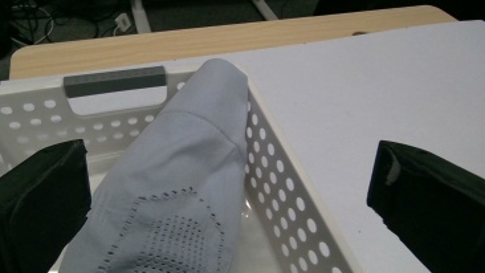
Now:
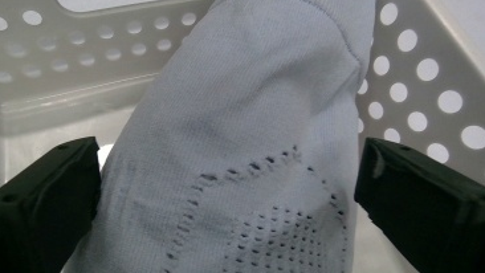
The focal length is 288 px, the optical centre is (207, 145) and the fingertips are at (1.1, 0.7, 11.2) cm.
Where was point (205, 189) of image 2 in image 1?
[140, 204]
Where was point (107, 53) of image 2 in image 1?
[98, 137]
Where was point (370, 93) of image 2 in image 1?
[263, 177]
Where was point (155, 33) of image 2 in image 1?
[129, 126]
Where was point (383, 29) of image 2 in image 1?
[262, 141]
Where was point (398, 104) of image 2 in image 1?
[274, 184]
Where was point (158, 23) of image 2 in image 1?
[130, 120]
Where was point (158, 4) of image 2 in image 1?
[130, 111]
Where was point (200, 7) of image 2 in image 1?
[156, 112]
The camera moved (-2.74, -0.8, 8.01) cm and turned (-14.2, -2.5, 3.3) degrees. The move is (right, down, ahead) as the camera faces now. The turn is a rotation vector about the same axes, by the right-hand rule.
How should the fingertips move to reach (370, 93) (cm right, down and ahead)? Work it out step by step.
In image 1: (263, 177)
Lens distortion: small
Corrected for the turn = (263, 177) rotated by (14.2, 2.5, -3.3) degrees = (276, 102)
Parallax in x = 276 - 370 = -94 px
Pixels from centre = 276 - 207 = 69 px
Depth = (focal length * move right - pixels from centre * move ahead) / parallax = (288 * (-2.74) - 69 * 8.01) / (-94) = (-789.12 - 552.69) / (-94) = -1341.81 / (-94) = 14.3 cm
Right of the camera = (x - centre x) * depth / focal length = (370 - 207) * 14.3 / 288 = 8.1 cm
Down from the camera = (y - centre y) * depth / focal length = (93 - 145) * 14.3 / 288 = -2.6 cm
Offset = (right, down, depth) - fingertips = (8.1, -2.6, 14.3) - (1.1, 0.7, 11.2) = (7.0, -3.3, 3.1) cm
Between the fingers? no
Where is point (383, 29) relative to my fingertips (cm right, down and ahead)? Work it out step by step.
In image 1: (262, 141)
Lens distortion: small
Corrected for the turn = (262, 141) rotated by (14.2, 2.5, -3.3) degrees = (275, 64)
Parallax in x = 275 - 383 = -108 px
Pixels from centre = 275 - 207 = 68 px
Depth = (focal length * move right - pixels from centre * move ahead) / parallax = (288 * (-2.74) - 68 * 8.01) / (-108) = (-789.12 - 544.68) / (-108) = -1333.8 / (-108) = 12.3 cm
Right of the camera = (x - centre x) * depth / focal length = (383 - 207) * 12.3 / 288 = 7.5 cm
Down from the camera = (y - centre y) * depth / focal length = (29 - 145) * 12.3 / 288 = -5.0 cm
Offset = (right, down, depth) - fingertips = (7.5, -5.0, 12.3) - (1.1, 0.7, 11.2) = (6.4, -5.7, 1.1) cm
Between the fingers? no
